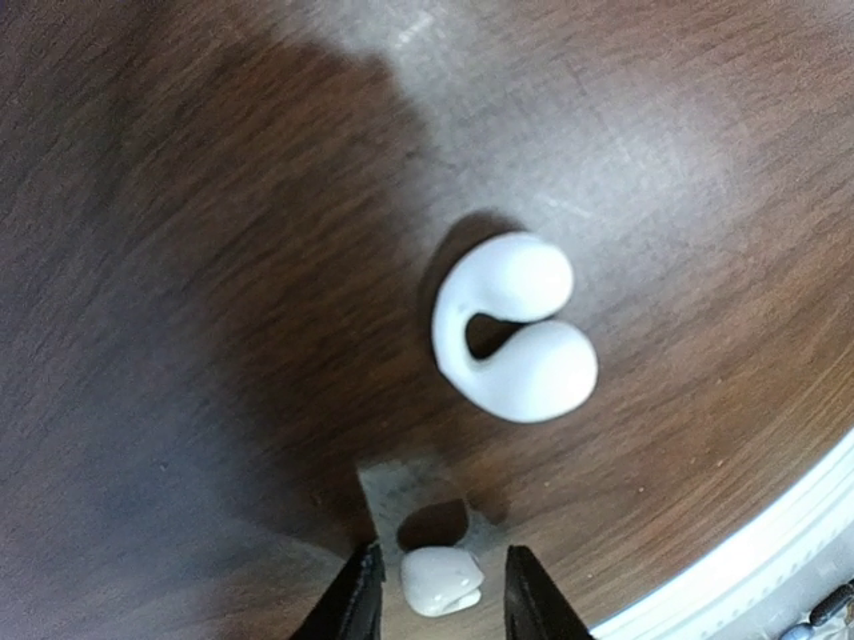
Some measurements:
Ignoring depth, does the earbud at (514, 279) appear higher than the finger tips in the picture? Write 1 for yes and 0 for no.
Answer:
1
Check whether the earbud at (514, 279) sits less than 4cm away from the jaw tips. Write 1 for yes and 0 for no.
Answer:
0
